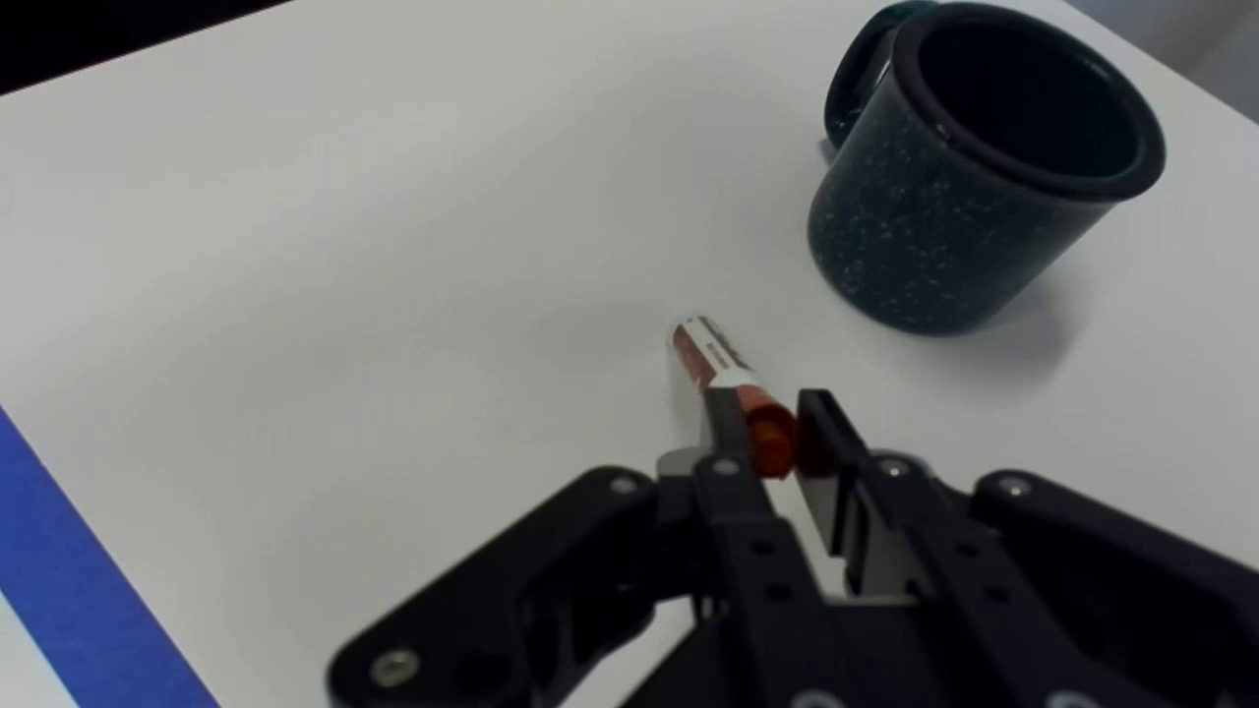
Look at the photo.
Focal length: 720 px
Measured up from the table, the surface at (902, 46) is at 91 mm.
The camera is 232 mm above the table.
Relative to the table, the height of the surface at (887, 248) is 38 mm.
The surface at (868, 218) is 42 mm above the table.
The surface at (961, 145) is 92 mm above the table.
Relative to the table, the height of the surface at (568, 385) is 0 mm.
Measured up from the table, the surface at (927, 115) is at 91 mm.
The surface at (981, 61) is 75 mm above the table.
